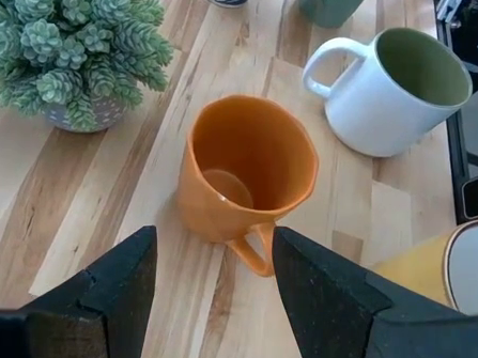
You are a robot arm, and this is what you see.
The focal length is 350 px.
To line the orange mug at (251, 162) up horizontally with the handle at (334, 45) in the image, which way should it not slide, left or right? Left.
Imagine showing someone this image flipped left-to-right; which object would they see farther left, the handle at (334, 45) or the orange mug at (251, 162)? The handle.
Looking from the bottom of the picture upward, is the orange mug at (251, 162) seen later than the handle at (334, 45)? No.
